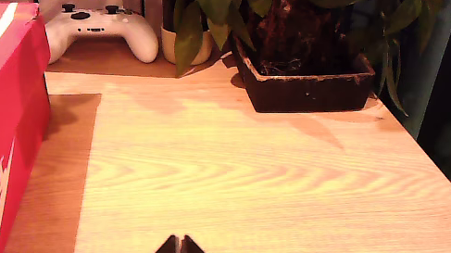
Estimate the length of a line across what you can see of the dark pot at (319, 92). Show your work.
Physical size ~ 13.4 cm
Edge pixels: (240, 74), (370, 91)
Size in pixels = sqrt((370 - 240)**2 + (91 - 74)**2) = 131 px
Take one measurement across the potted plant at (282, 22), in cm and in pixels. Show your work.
Physical size ~ 25.7 cm
Edge pixels: (174, 22), (432, 22)
Size in pixels = 432 - 174 = 258 px
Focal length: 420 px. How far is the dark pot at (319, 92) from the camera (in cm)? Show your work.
Depth = focal length * physical size / size in pixels = 420 * 13.4 / 131 = 43.0 cm
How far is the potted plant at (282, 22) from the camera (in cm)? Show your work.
Depth = focal length * physical size / size in pixels = 420 * 25.7 / 258 = 41.8 cm
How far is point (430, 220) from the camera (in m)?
0.317
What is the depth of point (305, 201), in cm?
33.3
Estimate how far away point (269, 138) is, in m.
0.406
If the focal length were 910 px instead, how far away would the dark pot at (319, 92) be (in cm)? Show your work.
Depth = focal length * physical size / size in pixels = 910 * 13.4 / 131 = 93.1 cm
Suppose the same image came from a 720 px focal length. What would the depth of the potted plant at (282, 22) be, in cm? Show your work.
Depth = focal length * physical size / size in pixels = 720 * 25.7 / 258 = 71.7 cm
